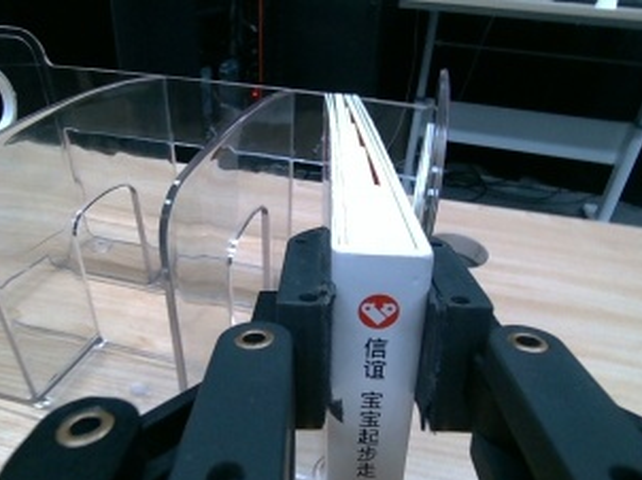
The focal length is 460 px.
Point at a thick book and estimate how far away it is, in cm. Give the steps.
Pixel: (381, 258)
Endpoints: (337, 301), (424, 302)
Apparent span = √((424 − 337)² + (302 − 301)²) = 87 px
True span ≈ 1.5 cm
Depth = focal length × true span / apparent span = 460 × 1.5 / 87 = 7.9 cm
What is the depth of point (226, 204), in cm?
19.2
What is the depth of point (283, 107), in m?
0.236
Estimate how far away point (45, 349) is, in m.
0.213
